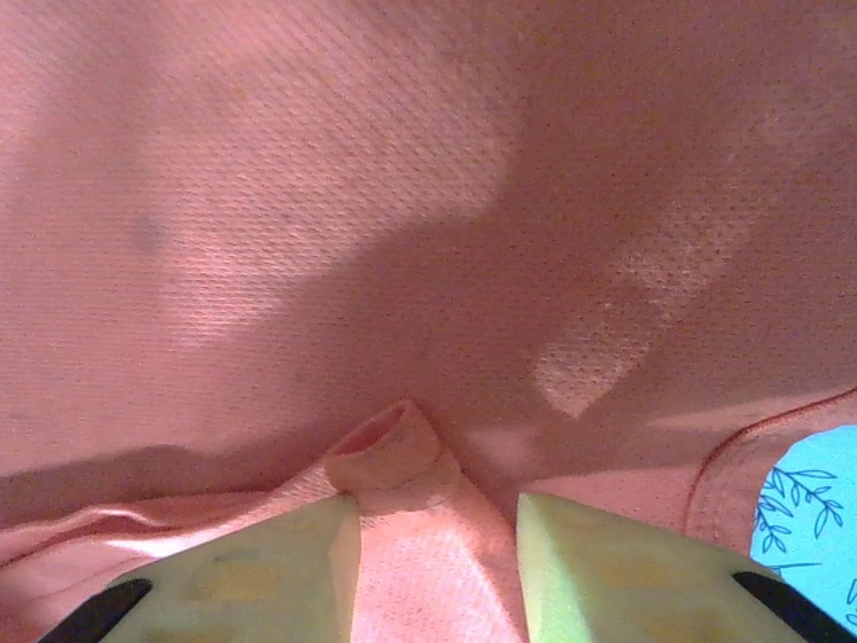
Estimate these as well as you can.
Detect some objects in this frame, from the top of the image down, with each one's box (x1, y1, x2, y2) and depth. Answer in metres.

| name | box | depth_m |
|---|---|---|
| pink fabric garment | [0, 0, 857, 632] | 0.089 |
| pink fabric garment | [0, 402, 526, 643] | 0.110 |

